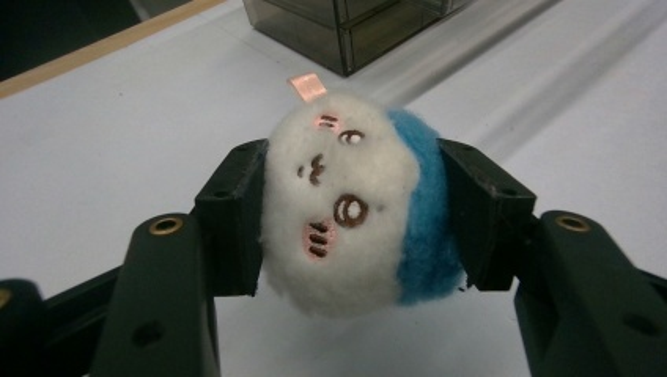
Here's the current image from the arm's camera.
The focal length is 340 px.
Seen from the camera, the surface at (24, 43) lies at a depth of 1.152m.
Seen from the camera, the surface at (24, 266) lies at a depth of 0.177m.
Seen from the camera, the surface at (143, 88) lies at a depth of 0.272m.
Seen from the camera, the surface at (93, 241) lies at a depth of 0.182m.
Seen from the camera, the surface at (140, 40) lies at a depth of 0.330m.
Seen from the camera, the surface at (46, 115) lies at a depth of 0.265m.
